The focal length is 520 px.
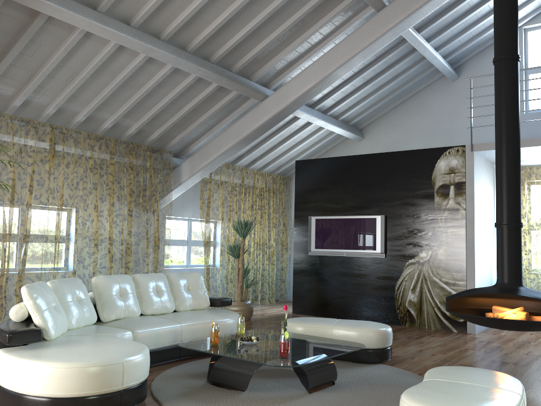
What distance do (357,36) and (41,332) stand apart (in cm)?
510

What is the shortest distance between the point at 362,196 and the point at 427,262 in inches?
56.4

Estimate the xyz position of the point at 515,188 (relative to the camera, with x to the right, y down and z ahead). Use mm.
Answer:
(2320, -135, 4917)

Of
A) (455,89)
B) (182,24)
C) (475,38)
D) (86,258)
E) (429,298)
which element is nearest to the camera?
(182,24)

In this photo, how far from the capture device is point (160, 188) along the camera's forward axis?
12.5 m

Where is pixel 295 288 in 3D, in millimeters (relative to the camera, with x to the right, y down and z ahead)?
(427, 1439, 8716)

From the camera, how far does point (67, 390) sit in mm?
3102

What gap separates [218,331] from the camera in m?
4.14

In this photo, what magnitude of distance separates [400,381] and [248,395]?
1350 mm

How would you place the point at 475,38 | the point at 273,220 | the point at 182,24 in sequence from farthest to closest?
the point at 273,220 → the point at 475,38 → the point at 182,24

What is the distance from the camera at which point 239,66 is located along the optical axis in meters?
6.86

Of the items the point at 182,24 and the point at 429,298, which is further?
the point at 429,298

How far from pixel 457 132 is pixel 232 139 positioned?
13.4 feet

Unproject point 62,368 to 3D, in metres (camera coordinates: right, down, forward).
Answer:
(-1.26, 1.00, 3.11)

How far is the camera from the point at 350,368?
4711 millimetres

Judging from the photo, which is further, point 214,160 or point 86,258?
point 86,258

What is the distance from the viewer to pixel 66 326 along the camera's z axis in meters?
4.07

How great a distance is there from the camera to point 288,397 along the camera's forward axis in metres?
3.76

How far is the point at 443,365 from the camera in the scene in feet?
16.5

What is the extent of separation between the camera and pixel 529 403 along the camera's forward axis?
3828 mm

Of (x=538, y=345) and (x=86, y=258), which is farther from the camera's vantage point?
(x=86, y=258)

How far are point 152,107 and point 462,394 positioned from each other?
562cm

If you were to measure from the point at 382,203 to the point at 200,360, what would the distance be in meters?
4.14
